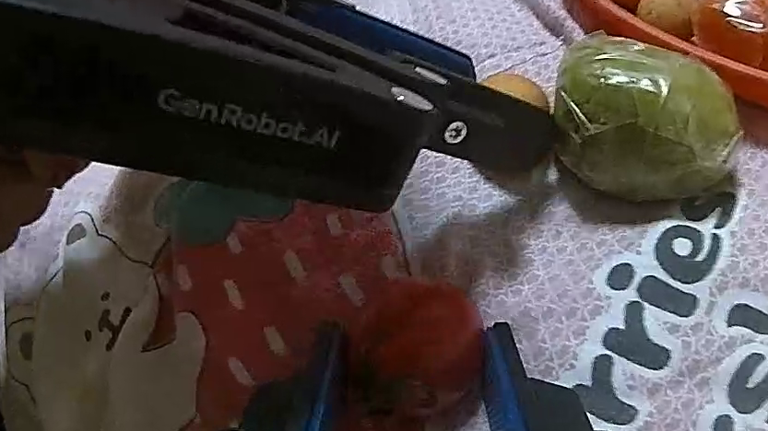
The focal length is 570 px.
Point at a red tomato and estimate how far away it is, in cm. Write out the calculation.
Pixel: (418, 340)
Edges: (415, 417), (418, 279)
Apparent span = sqrt((418 - 415)**2 + (417 - 279)**2) = 138 px
Physical span ~ 2.9 cm
Distance = focal length * physical span / apparent span = 570 * 2.9 / 138 = 12.0 cm
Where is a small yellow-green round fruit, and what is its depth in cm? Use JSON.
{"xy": [663, 7], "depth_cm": 17.0}
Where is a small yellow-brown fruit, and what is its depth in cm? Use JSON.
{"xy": [530, 90], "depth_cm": 15.1}
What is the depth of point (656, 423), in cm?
10.3
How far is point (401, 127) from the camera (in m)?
0.088
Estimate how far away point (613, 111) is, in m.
0.131
